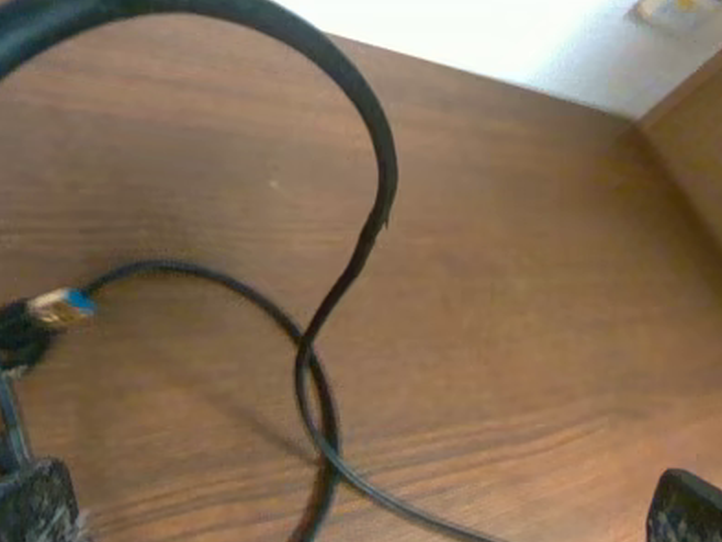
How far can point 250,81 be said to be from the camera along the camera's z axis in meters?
0.477

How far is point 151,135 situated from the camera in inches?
15.44

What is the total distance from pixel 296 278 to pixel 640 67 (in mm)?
662

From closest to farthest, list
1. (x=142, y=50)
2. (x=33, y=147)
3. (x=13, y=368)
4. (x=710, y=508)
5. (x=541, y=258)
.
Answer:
1. (x=710, y=508)
2. (x=13, y=368)
3. (x=33, y=147)
4. (x=142, y=50)
5. (x=541, y=258)

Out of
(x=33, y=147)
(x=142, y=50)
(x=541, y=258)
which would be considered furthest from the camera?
(x=541, y=258)

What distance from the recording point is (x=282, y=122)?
46.7 centimetres

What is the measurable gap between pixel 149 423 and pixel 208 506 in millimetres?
49

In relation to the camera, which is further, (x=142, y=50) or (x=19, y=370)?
(x=142, y=50)

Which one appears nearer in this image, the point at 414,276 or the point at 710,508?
the point at 710,508

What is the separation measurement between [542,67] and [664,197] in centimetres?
25.3

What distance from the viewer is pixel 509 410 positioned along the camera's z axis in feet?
1.381

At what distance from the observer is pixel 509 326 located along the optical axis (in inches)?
18.70

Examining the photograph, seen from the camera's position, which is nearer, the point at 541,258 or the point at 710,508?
the point at 710,508

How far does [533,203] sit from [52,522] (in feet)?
1.880

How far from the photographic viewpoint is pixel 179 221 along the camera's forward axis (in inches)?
14.36

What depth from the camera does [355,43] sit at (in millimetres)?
597

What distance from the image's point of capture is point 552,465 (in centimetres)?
41.2

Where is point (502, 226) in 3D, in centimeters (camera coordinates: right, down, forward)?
(13.1, -4.1, 55.1)

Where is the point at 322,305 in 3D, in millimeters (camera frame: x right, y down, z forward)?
(-24, 22, 375)

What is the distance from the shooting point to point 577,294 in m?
0.553

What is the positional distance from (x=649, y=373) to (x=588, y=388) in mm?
100

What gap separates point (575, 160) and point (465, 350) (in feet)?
1.289

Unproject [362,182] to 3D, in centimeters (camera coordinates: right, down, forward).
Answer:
(0.2, -7.0, 47.9)
